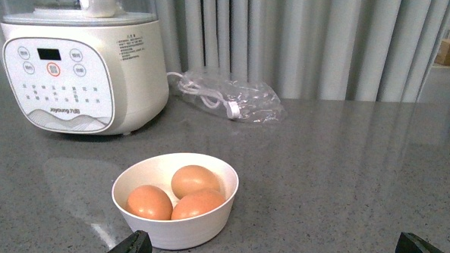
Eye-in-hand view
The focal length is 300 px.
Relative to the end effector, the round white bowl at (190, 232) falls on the left.
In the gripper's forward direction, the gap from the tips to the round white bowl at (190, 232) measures 0.121 meters.
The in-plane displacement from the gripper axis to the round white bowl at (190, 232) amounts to 0.054 meters left and 0.103 meters down.
